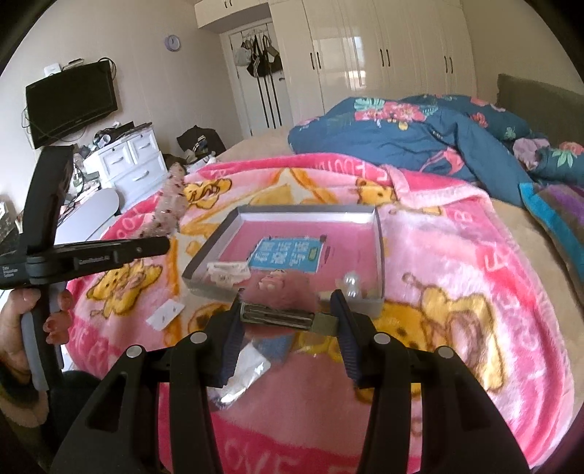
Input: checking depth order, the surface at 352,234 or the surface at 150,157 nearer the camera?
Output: the surface at 352,234
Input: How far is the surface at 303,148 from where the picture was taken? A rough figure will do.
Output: 760 mm
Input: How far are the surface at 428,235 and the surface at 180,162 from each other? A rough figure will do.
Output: 1901 mm
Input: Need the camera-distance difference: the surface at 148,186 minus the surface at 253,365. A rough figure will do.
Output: 1158 mm
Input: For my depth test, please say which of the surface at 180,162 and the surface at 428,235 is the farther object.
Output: the surface at 180,162
